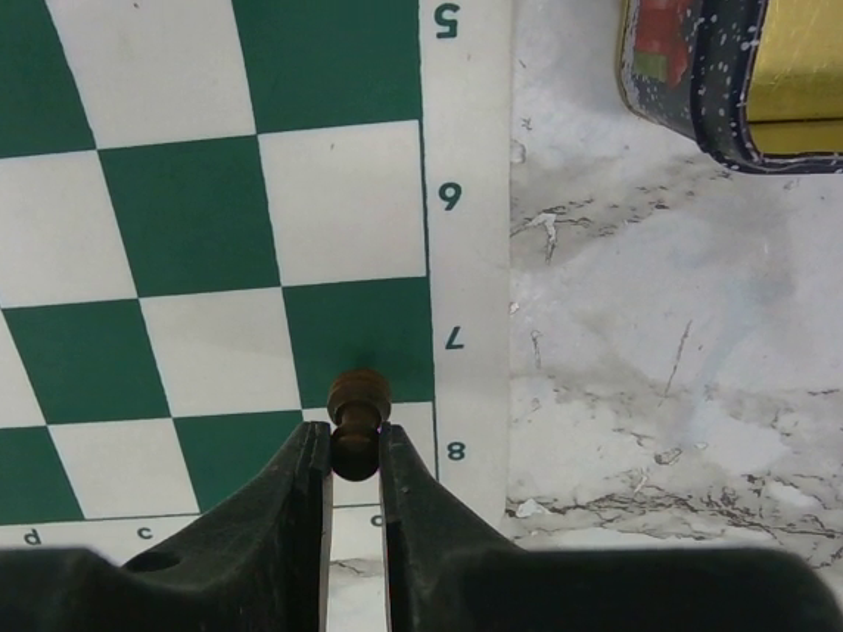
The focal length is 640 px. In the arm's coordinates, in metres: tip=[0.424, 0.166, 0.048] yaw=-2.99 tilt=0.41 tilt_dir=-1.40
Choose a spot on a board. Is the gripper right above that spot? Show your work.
Board: at (128, 208)
Spot straight below the gripper: (357, 411)
Error right in the image: about -0.054 m
Error up in the image: about 0.047 m
Image right, in the arm's axes = (cos(yaw), sin(yaw)) = (cos(-2.99), sin(-2.99)) = (-0.989, -0.151)
Image up, in the arm's axes = (-sin(yaw), cos(yaw)) = (0.151, -0.989)
Move = error right * image right + error up * image up = -0.054 * (-0.989, -0.151) + 0.047 * (0.151, -0.989) = (0.061, -0.038) m
Target = tip + move = (0.424, 0.166) + (0.061, -0.038) = (0.485, 0.128) m
Distance to move = sqrt(0.061^2 + (-0.038)^2) = 0.072 m
Lined up (within 0.02 m)? 0.072 >= 0.02, so no
